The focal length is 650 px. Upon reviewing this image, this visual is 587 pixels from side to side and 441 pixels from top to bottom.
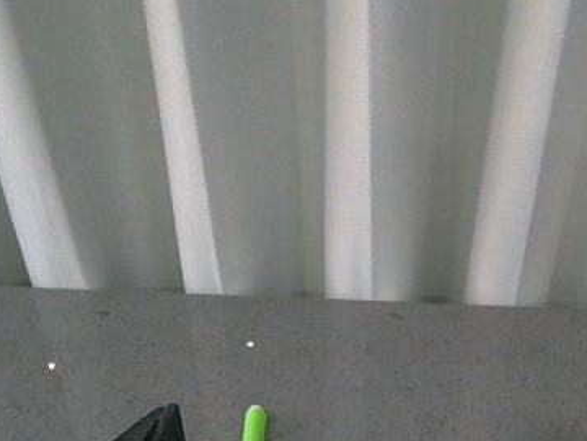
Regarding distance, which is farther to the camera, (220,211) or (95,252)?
(95,252)

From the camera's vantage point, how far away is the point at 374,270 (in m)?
0.637

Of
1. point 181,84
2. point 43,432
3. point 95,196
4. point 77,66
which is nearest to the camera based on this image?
point 43,432

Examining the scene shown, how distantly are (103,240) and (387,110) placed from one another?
32.2cm

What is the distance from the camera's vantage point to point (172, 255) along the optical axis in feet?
2.310

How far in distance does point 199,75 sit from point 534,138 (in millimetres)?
289

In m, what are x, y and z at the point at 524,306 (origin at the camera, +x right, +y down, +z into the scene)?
(0.239, 0.088, 0.647)

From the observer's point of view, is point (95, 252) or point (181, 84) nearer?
point (181, 84)

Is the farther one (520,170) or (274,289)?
(274,289)

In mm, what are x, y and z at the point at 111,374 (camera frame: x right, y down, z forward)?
(-153, 131, 564)

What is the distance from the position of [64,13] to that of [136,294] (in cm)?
26.6

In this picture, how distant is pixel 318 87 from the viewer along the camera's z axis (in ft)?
1.970

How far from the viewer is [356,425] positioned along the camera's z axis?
49.2 cm

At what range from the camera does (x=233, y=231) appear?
0.649 meters

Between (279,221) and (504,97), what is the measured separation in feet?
0.823

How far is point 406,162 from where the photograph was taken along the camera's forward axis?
1.959 feet

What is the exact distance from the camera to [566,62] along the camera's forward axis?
0.528 metres

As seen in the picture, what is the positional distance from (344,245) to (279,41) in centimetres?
19.5

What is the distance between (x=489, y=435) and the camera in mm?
475

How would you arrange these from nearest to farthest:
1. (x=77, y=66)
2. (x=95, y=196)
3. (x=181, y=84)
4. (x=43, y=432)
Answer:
(x=43, y=432)
(x=181, y=84)
(x=77, y=66)
(x=95, y=196)

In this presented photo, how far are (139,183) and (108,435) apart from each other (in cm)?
26.8

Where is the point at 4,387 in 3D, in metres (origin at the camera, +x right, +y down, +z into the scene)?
(-0.236, 0.138, 0.555)

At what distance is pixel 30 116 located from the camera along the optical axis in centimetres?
61.2
